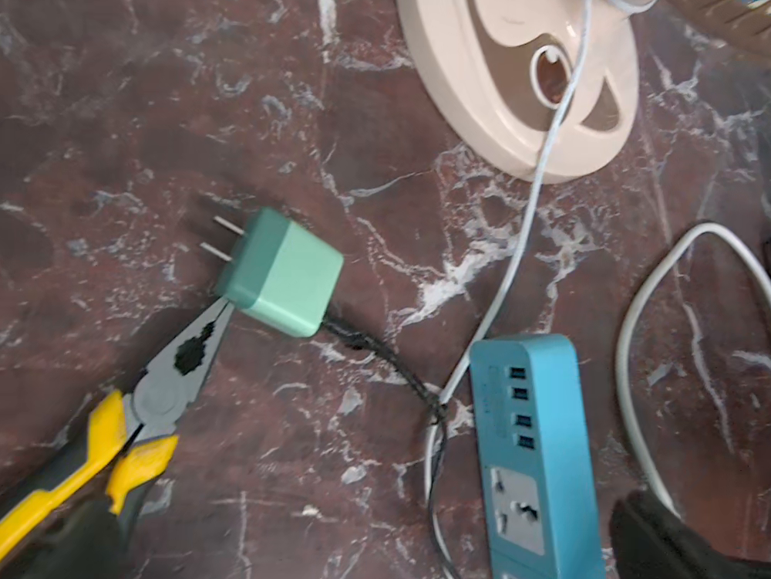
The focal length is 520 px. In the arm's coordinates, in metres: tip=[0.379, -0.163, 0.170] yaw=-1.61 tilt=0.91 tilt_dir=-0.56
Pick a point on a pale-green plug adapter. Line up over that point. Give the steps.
Pale-green plug adapter: at (281, 274)
Where the gripper would land: (182, 442)
Offset right in the picture ≈ 0.033 m
Offset up in the picture ≈ 0.064 m
Picture right, in the arm's axes = (cos(yaw), sin(yaw)) = (cos(-1.61), sin(-1.61)) = (-0.039, -0.999)
Picture up, in the arm's axes = (-sin(yaw), cos(yaw)) = (0.999, -0.039)
Move = offset right · picture right + offset up · picture up = 0.033 · (-0.039, -0.999) + 0.064 · (0.999, -0.039) = (0.063, -0.035) m
Goal = tip + move = (0.379, -0.163) + (0.063, -0.035) = (0.442, -0.198) m
Distance to move = √(0.063² + (-0.035)²) = 0.072 m
Lined up already (within 0.02 m)? 0.072 ≥ 0.02, so no
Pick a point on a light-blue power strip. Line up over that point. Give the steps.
Light-blue power strip: at (547, 567)
Where the gripper would land: (182, 442)
Offset right in the picture ≈ 0.166 m
Offset up in the picture ≈ -0.058 m
Picture right, in the arm's axes = (cos(yaw), sin(yaw)) = (cos(-1.61), sin(-1.61)) = (-0.039, -0.999)
Picture up, in the arm's axes = (-sin(yaw), cos(yaw)) = (0.999, -0.039)
Move = offset right · picture right + offset up · picture up = 0.166 · (-0.039, -0.999) + (-0.058) · (0.999, -0.039) = (-0.064, -0.164) m
Goal = tip + move = (0.379, -0.163) + (-0.064, -0.164) = (0.315, -0.327) m
Distance to move = √((-0.064)² + (-0.164)²) = 0.176 m
Lined up already (within 0.02 m)? 0.176 ≥ 0.02, so no
